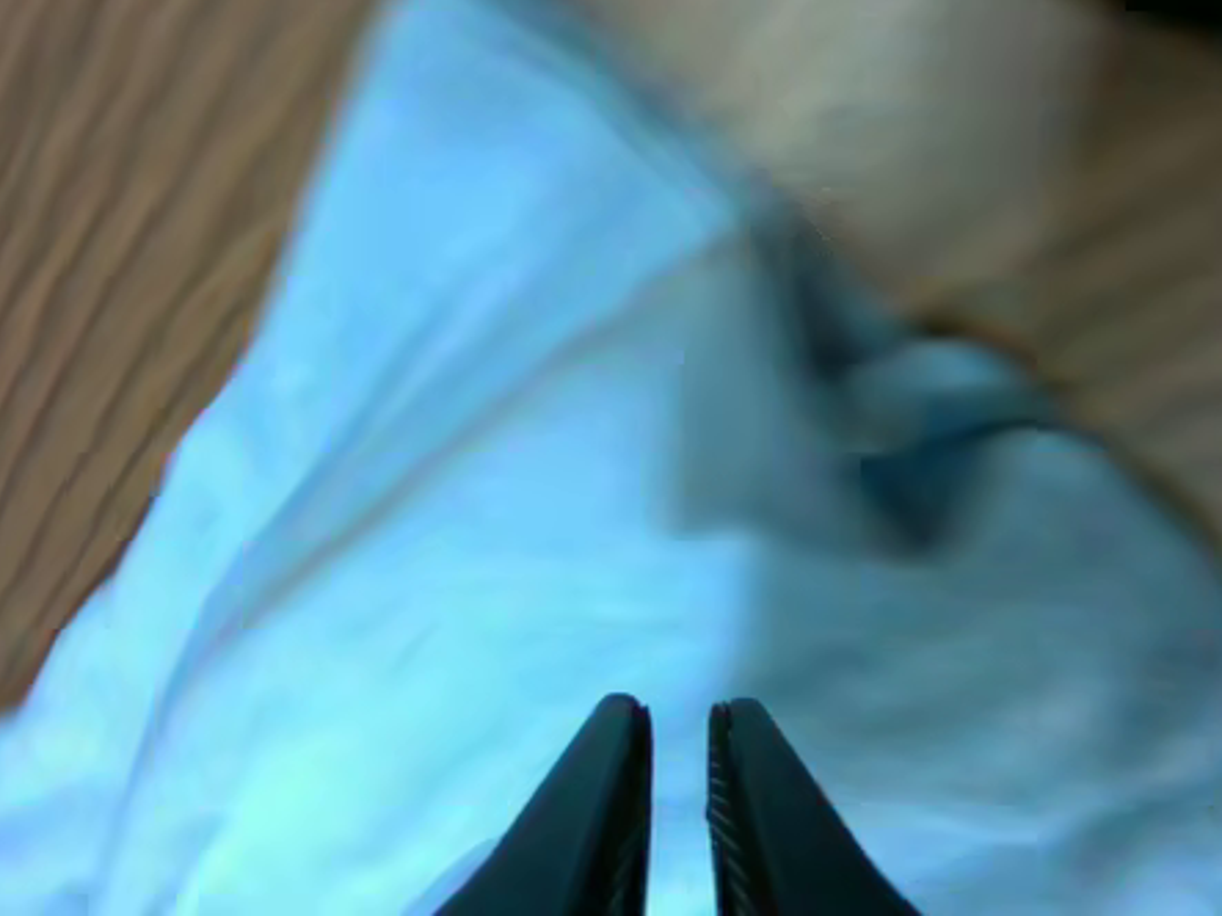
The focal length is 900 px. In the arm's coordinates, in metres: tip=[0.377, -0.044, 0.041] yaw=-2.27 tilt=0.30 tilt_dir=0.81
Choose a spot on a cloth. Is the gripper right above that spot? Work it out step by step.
Cloth: pixel (514, 506)
Where the gripper would land: (769, 529)
Gap right in the picture ≈ -0.043 m
Gap up in the picture ≈ -0.005 m, after correcting for the viewing angle (in raw pixels, the point is above the landing spot)
Picture right, in the arm's axes = (cos(yaw), sin(yaw)) = (cos(-2.27), sin(-2.27)) = (-0.644, -0.765)
Picture up, in the arm's axes = (-sin(yaw), cos(yaw)) = (0.765, -0.644)
Move = gap right × picture right + gap up × picture up = -0.043 × (-0.644, -0.765) + (-0.005) × (0.765, -0.644) = (0.024, 0.036) m
Target = tip + move = (0.377, -0.044) + (0.024, 0.036) = (0.401, -0.008) m
Distance to move = √(0.024² + 0.036²) = 0.043 m
Lined up (within 0.02 m)? 0.043 ≥ 0.02, so no
